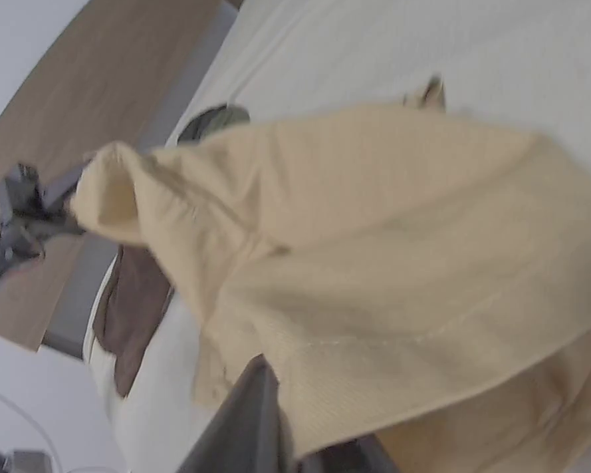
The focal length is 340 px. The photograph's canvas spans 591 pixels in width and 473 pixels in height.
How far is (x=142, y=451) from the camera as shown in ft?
1.254

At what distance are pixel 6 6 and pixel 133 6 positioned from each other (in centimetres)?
45.2

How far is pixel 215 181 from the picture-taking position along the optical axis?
0.270m

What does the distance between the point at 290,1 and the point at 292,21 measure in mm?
134

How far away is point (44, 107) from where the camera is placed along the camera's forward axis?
81.1 cm

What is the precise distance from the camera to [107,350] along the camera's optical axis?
58.8 centimetres

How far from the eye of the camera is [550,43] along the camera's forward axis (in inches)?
6.79

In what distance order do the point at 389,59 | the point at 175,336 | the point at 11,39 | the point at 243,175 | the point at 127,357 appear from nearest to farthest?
the point at 243,175 < the point at 389,59 < the point at 175,336 < the point at 127,357 < the point at 11,39

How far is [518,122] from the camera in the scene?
0.182 metres

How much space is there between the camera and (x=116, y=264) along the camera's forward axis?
612mm

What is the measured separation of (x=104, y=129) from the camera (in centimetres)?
91.4

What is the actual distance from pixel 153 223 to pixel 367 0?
395mm

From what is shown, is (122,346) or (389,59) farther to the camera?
(122,346)

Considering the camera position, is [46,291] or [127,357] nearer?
[127,357]

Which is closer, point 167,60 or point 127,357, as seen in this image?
point 127,357

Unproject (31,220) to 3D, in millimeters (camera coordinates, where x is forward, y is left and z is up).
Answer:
(285, 257, 7)

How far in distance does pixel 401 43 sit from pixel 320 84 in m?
0.126

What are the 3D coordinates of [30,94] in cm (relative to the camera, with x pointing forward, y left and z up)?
(78.8, 77.8, 38.6)

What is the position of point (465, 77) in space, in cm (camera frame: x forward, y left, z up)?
(22.5, -12.9, 11.5)

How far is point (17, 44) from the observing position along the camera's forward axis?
0.799 meters

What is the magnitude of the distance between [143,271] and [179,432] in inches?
10.58

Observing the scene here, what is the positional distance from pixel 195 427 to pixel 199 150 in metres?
0.267

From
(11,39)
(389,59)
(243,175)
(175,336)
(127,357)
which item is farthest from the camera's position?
(11,39)
